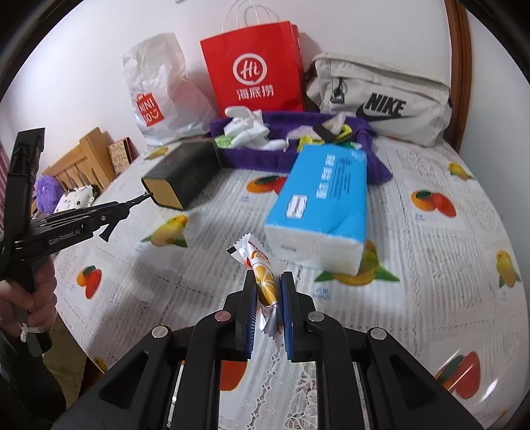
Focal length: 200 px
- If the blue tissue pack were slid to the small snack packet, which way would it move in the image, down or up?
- Down.
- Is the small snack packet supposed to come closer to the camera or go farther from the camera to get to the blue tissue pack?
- Farther.
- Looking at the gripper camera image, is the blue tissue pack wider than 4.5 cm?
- Yes.
